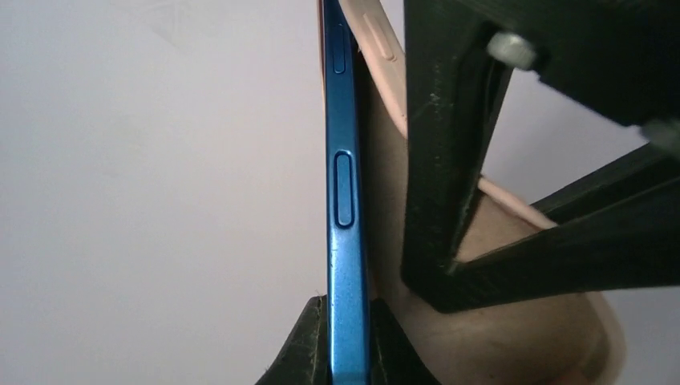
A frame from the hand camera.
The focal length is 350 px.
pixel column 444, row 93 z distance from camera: 5.5 cm
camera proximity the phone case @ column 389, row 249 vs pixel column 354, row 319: Pixel column 354, row 319
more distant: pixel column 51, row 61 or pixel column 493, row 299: Pixel column 51, row 61
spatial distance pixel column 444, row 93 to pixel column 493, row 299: 4.8 cm
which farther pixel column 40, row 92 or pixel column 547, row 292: Pixel column 40, row 92
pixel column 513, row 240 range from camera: 8.0 cm
